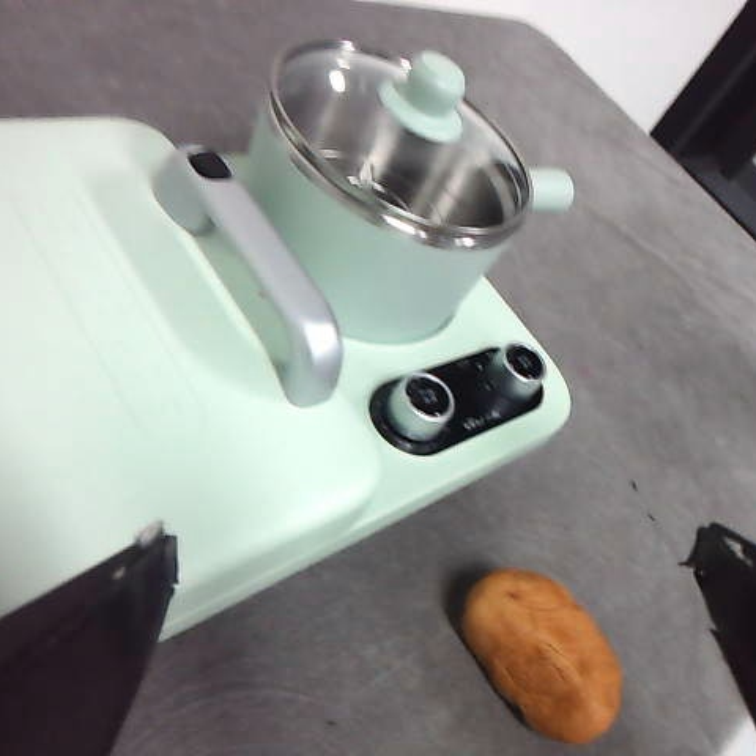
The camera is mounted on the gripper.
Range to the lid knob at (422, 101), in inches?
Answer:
roughly 14.6 in
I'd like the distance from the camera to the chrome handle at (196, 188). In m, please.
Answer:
roughly 0.329 m
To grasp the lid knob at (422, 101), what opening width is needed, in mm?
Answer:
roughly 43 mm
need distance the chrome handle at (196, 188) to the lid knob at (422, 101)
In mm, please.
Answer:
roughly 125 mm
